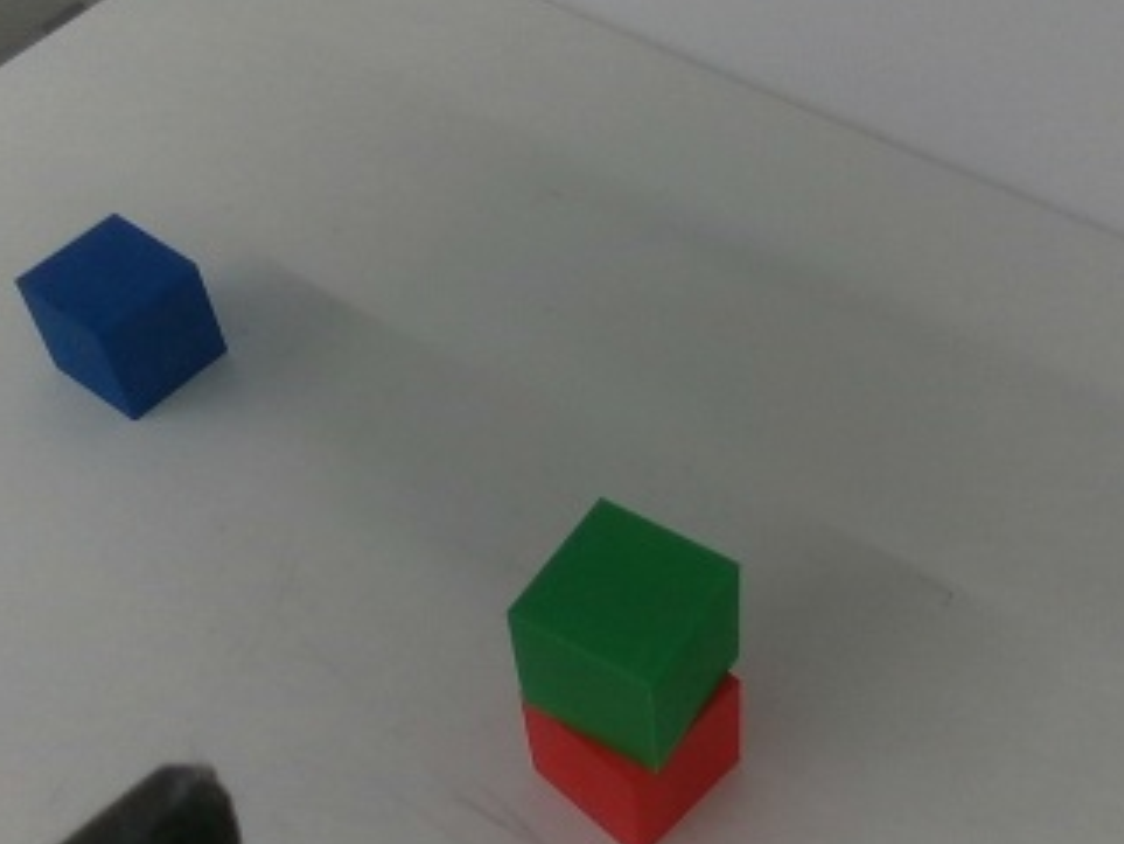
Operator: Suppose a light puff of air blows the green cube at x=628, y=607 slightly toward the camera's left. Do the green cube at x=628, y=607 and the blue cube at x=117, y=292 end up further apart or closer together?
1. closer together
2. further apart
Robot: 1
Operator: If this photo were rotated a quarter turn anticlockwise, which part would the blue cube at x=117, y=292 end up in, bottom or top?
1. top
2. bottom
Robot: 2
